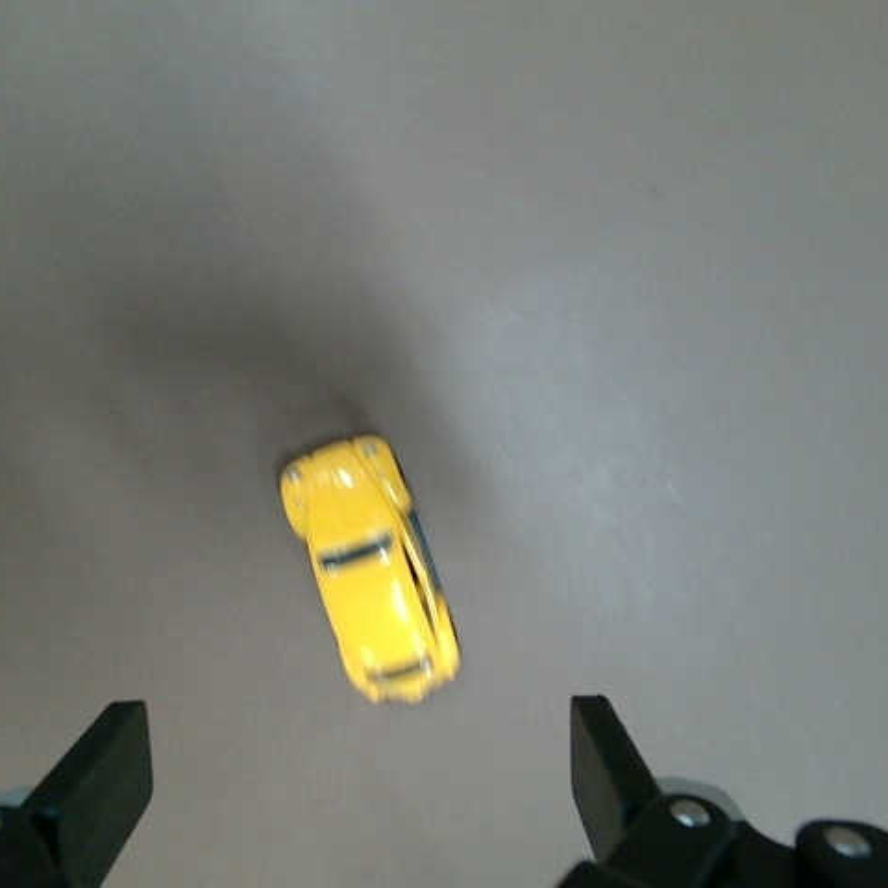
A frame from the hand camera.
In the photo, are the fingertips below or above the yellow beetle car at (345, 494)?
Below.

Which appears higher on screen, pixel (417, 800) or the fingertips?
The fingertips.

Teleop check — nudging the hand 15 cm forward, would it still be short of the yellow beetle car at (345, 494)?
No.

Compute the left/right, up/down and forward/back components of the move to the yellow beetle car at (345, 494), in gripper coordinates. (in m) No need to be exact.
Left by 0.01 m / up by 0.03 m / forward by 0.09 m.

